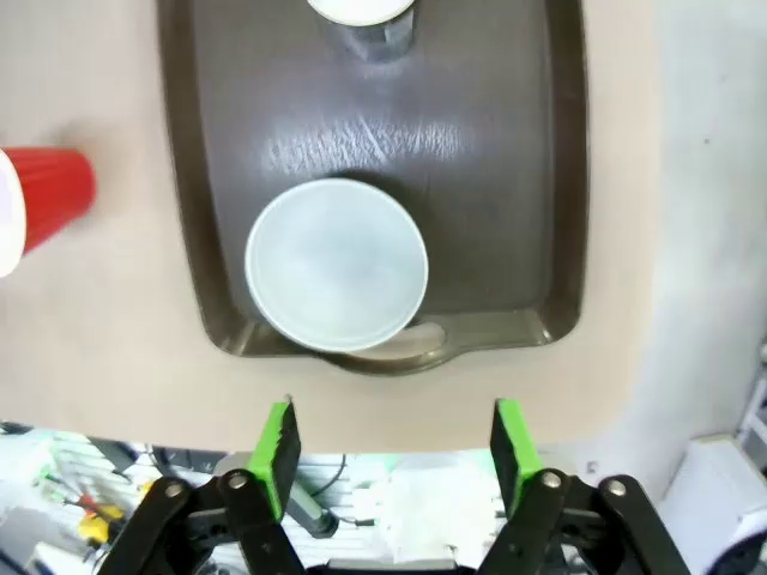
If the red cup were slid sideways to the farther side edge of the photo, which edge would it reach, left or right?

Right

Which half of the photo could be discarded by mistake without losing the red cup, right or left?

Right

